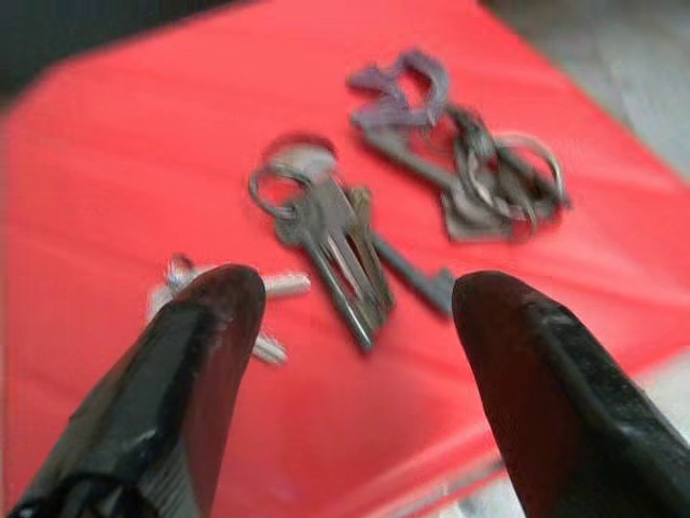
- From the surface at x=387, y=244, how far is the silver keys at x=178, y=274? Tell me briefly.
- About 7.6 centimeters.
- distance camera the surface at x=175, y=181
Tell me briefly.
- 18.4 centimeters or so.
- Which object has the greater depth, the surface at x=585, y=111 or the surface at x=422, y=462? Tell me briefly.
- Probably the surface at x=585, y=111.
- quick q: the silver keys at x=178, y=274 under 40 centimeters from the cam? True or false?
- True
